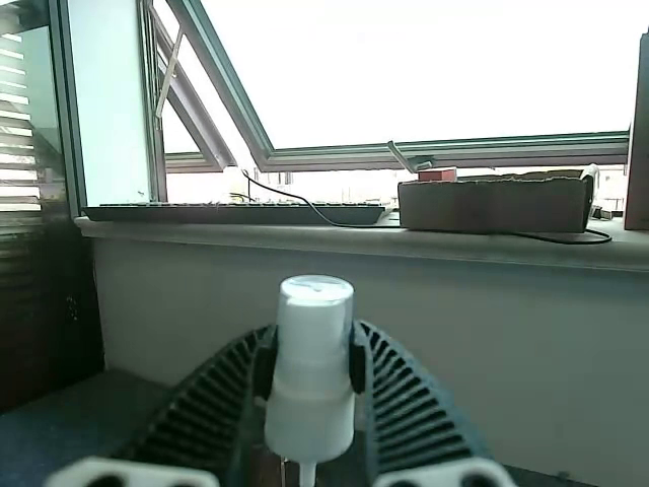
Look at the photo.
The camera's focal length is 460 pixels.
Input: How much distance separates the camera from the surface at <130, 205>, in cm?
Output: 66.9 centimeters
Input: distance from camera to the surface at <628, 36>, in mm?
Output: 723 millimeters
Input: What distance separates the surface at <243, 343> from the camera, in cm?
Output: 11.6 centimeters
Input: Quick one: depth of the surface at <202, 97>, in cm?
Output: 114.4 centimeters
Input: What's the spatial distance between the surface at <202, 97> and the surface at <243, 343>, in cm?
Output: 114.3 centimeters
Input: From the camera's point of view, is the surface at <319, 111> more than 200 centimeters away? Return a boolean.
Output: False
